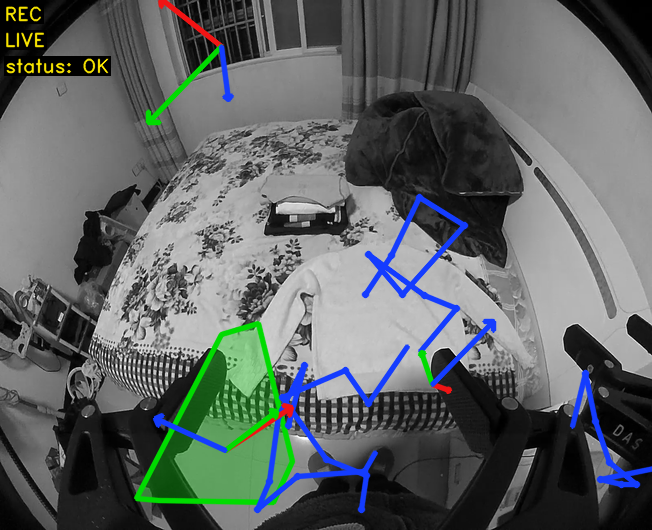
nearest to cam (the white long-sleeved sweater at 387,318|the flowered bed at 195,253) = white long-sleeved sweater
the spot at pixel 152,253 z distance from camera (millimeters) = 947
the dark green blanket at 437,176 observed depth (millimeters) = 961
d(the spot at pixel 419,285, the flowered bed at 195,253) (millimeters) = 871
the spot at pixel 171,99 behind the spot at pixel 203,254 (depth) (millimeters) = 571
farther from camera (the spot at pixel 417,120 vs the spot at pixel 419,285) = spot at pixel 417,120
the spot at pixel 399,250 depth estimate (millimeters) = 894
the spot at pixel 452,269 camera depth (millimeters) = 835
